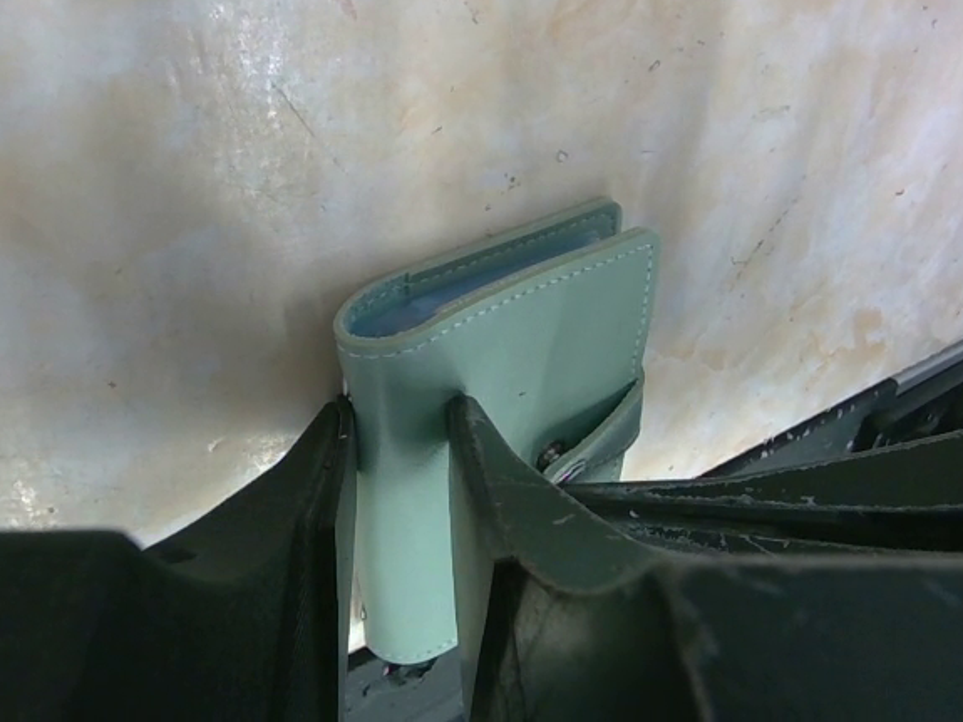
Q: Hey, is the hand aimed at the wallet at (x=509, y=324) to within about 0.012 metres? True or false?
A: false
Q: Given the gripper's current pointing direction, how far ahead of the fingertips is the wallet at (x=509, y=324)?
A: 0.9 centimetres
